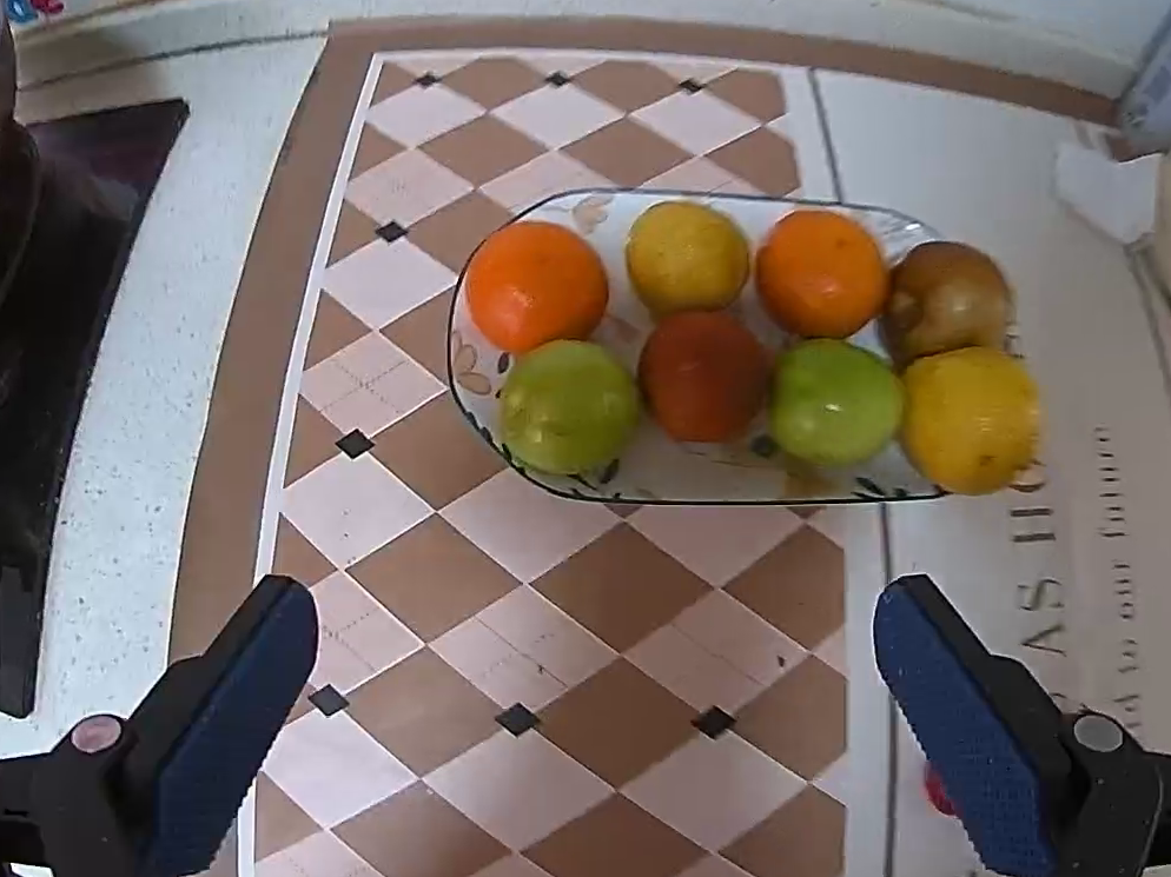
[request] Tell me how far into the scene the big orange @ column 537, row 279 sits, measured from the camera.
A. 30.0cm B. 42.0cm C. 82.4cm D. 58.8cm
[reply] A. 30.0cm
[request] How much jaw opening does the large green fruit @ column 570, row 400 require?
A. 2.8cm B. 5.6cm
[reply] B. 5.6cm
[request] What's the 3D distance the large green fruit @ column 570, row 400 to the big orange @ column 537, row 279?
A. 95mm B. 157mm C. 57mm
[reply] C. 57mm
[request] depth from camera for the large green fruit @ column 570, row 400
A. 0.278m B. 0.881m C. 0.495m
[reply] A. 0.278m
